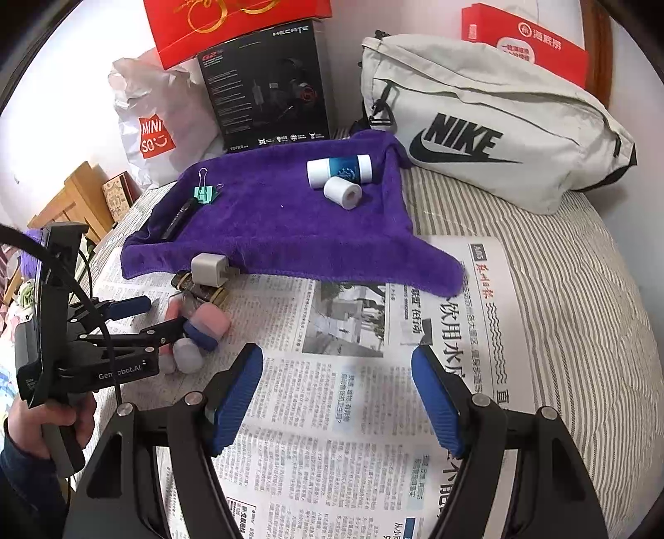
Input: Is it accurate to tell a viewer of this photo that the small white cylinder near [347, 193] sits on the right side of the white charger cube near [208, 268]?
(A) no
(B) yes
Output: (B)
Input: Moving the center of a region of interest from the small white cylinder near [347, 193] over to the white charger cube near [208, 268], is the horizontal move to the right or left?
(A) left
(B) right
Output: (A)
